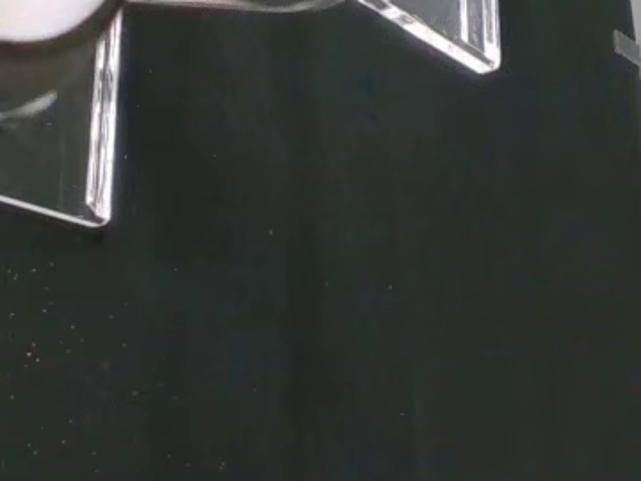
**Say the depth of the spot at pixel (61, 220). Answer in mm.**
391 mm

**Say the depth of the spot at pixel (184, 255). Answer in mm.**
433 mm

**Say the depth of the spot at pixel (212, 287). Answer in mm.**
442 mm

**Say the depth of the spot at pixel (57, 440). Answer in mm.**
374 mm

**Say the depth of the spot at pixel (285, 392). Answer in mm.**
463 mm

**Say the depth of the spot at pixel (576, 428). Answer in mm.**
636 mm

